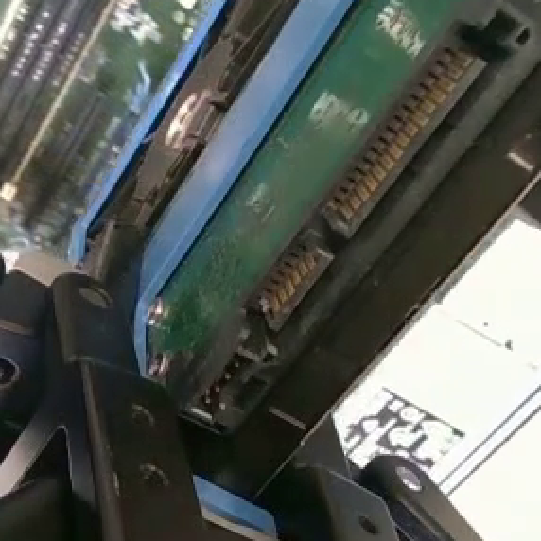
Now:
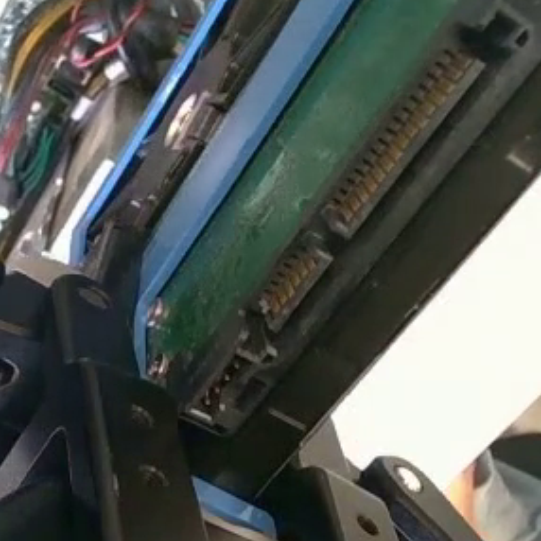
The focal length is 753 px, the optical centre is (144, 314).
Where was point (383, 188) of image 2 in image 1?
moved
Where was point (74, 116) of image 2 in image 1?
hidden
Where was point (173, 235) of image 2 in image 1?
moved
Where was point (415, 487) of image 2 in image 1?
on the gripper
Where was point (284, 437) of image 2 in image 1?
on the gripper
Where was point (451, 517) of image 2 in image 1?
on the gripper
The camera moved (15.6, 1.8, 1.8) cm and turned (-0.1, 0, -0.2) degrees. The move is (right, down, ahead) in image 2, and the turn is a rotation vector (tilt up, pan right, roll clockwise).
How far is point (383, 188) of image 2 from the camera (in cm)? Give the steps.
Match in image 1: it moved, so can't triangulate
Depth by eye: about 9.2 cm
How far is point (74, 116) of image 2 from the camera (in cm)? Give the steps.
Match in image 1: hidden, so can't triangulate
Depth by eye: about 40.1 cm
